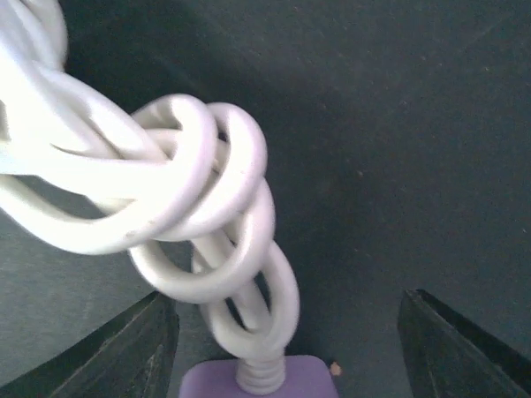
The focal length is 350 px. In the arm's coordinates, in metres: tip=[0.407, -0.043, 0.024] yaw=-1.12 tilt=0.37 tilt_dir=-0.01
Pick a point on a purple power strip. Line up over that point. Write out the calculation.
Purple power strip: pixel (210, 380)
Going straight down, the gripper lands at: (289, 308)
Offset right in the picture ≈ -0.022 m
Offset up in the picture ≈ -0.026 m
Picture right, in the arm's axes = (cos(yaw), sin(yaw)) = (cos(-1.12), sin(-1.12)) = (0.436, -0.900)
Picture up, in the arm's axes = (-sin(yaw), cos(yaw)) = (0.900, 0.436)
Move = offset right × picture right + offset up × picture up = -0.022 × (0.436, -0.900) + (-0.026) × (0.900, 0.436) = (-0.033, 0.008) m
Target = tip + move = (0.407, -0.043) + (-0.033, 0.008) = (0.374, -0.035) m
Distance to move = √((-0.033)² + 0.008²) = 0.034 m
Lined up to begin with (within 0.02 m)? 0.034 ≥ 0.02, so no
